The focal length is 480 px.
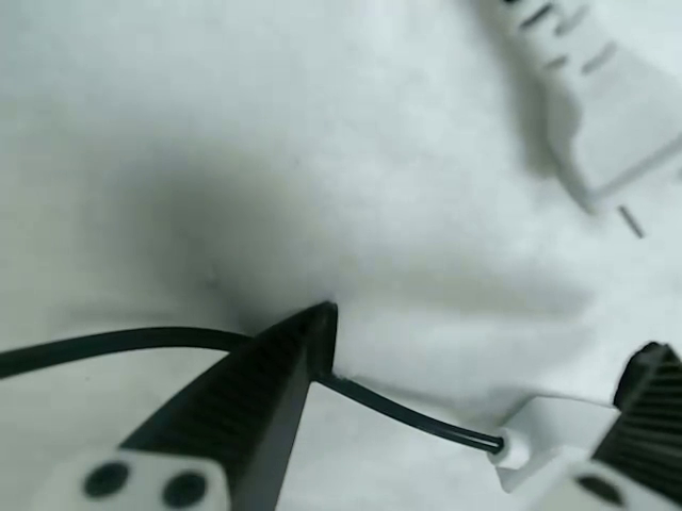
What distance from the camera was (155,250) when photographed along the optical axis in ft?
0.329

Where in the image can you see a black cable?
(405,415)

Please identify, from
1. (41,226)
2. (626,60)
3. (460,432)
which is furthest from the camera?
(460,432)

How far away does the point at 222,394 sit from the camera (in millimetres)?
87

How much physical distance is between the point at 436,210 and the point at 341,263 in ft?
0.076

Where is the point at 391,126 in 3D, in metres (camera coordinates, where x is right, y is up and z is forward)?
(0.010, 0.021, 0.083)

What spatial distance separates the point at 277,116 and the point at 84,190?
0.129 feet

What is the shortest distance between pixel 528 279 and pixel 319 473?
101 mm

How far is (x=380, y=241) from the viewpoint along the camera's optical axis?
3.94 inches

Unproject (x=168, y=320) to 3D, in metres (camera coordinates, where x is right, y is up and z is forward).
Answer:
(-0.039, -0.017, 0.115)

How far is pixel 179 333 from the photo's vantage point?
11.0 centimetres

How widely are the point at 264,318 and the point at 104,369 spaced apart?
4.2 cm

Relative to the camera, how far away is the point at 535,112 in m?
0.082

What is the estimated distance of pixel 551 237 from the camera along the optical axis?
0.101 meters

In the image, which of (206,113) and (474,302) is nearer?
(206,113)

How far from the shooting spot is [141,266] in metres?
0.103

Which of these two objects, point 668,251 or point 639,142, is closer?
point 639,142

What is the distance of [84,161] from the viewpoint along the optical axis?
0.281ft
